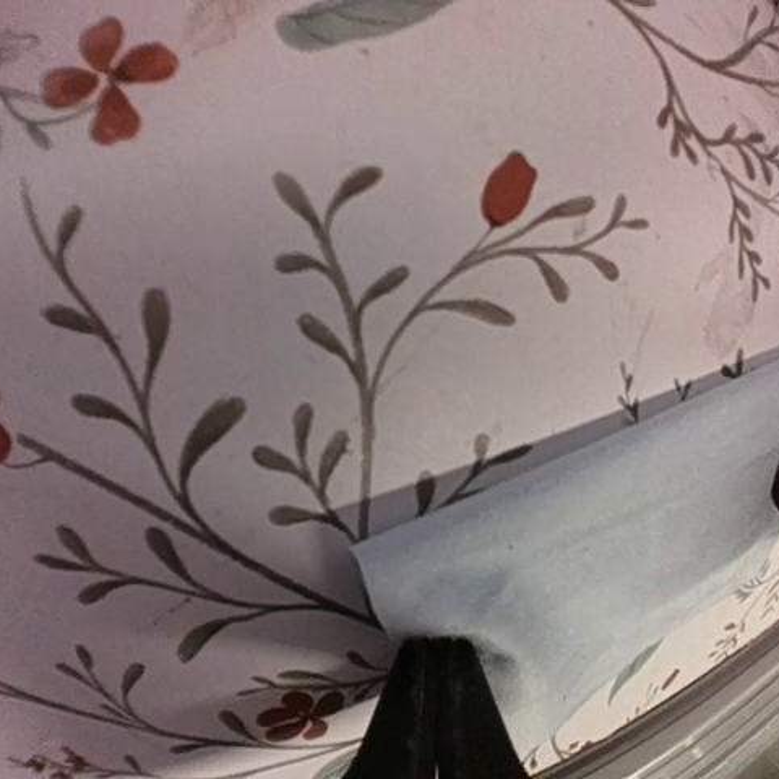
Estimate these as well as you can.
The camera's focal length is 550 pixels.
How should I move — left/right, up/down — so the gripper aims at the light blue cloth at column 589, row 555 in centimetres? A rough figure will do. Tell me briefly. Roughly 3cm right and 1cm up.
